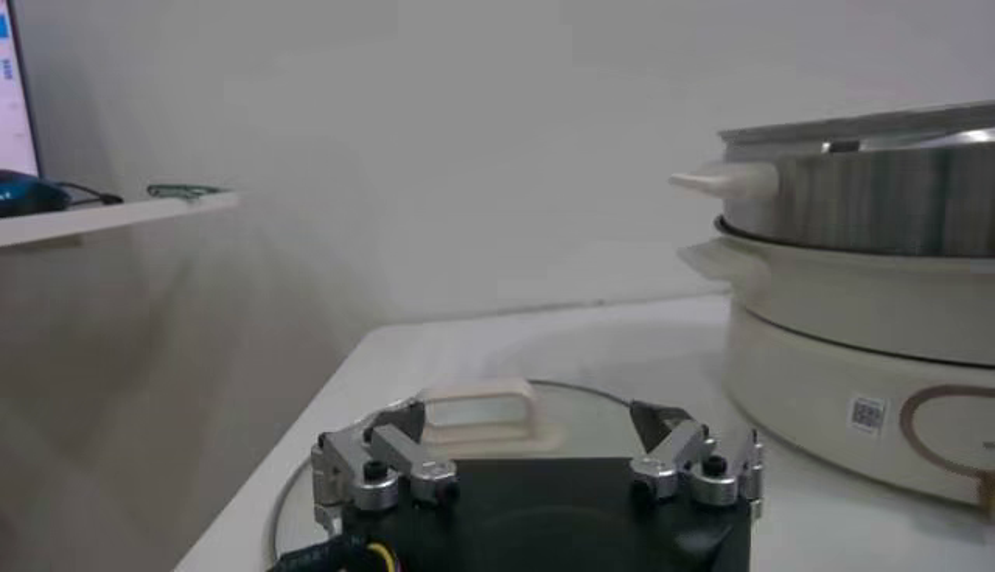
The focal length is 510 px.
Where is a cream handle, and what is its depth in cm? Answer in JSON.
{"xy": [734, 181], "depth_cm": 32.5}
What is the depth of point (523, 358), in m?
0.567
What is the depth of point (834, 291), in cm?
29.5
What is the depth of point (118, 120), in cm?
67.5
